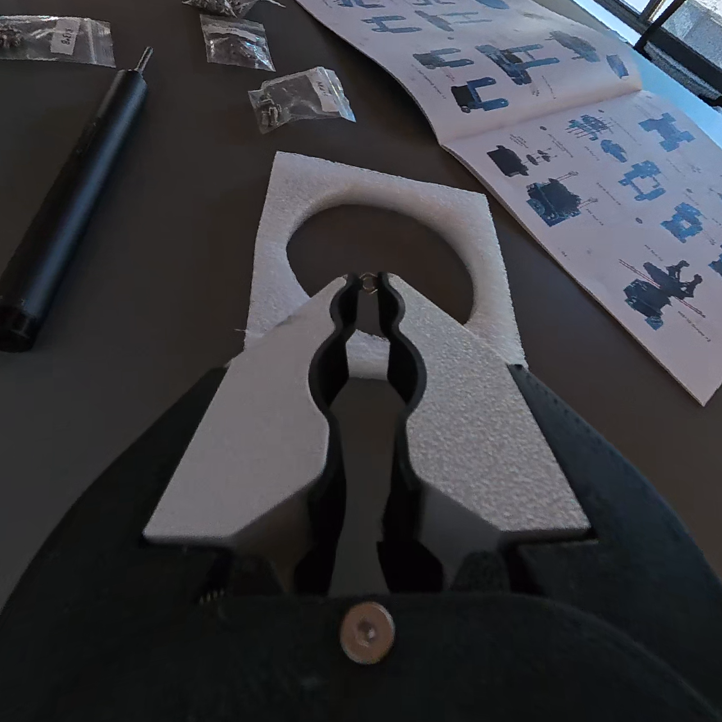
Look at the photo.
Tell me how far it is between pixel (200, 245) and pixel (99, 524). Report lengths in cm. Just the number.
15.2
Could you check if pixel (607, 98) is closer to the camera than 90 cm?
Yep.
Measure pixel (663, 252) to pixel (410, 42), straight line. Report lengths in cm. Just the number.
23.7
